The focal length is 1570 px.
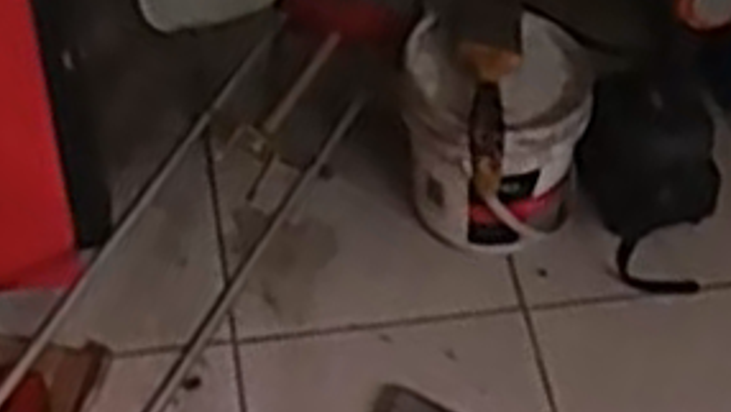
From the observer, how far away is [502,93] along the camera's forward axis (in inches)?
40.04

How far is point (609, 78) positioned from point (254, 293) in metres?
0.287

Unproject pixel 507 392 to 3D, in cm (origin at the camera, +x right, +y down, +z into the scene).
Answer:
(9.3, 12.2, 101.8)

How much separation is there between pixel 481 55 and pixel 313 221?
175 millimetres

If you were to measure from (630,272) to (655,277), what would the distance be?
21mm

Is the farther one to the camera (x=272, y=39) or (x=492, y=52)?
(x=272, y=39)

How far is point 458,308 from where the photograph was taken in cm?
106.3

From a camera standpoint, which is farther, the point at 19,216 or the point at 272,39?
the point at 272,39

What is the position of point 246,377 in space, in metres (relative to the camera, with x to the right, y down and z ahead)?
(-0.077, 0.111, 1.021)

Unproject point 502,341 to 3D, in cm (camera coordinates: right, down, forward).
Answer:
(9.2, 9.1, 104.5)

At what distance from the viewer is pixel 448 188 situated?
1.066 meters

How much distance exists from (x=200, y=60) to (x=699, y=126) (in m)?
0.381

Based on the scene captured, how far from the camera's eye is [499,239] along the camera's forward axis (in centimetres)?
109.0

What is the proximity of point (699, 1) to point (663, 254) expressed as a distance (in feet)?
0.698

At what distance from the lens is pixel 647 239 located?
3.557 ft

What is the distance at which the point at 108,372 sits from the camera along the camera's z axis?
102.5 centimetres

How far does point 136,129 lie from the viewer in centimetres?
121.3

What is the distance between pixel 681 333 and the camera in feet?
3.470

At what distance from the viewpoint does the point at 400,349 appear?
1.042 meters

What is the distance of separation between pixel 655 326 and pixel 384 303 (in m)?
0.186
